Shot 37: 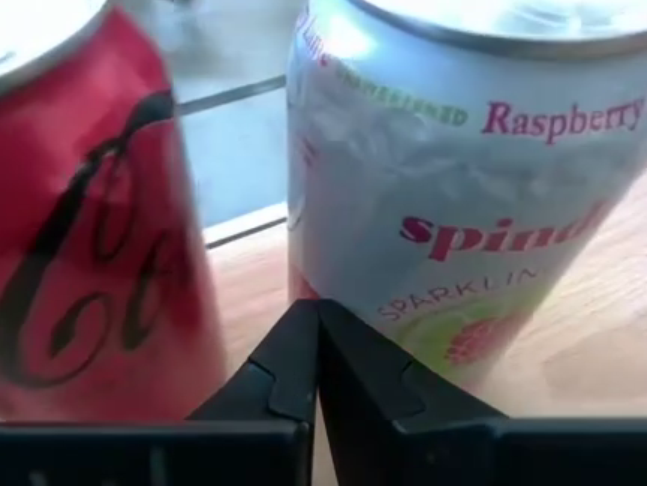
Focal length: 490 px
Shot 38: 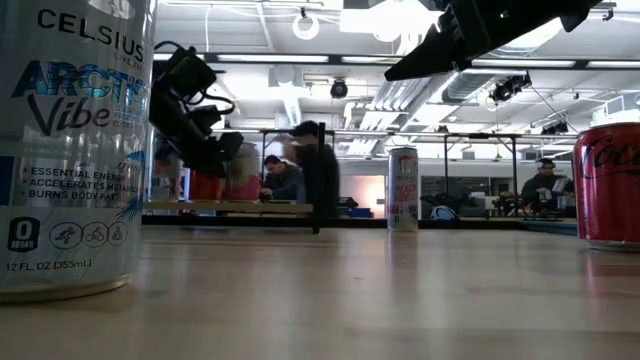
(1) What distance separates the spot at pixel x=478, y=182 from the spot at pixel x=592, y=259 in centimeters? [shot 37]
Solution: 14.4
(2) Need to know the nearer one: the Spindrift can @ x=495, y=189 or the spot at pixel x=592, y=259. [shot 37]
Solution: Spindrift can @ x=495, y=189
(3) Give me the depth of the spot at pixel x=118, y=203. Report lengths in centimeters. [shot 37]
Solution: 6.8
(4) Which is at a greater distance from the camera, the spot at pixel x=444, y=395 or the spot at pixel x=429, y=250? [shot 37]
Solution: spot at pixel x=429, y=250
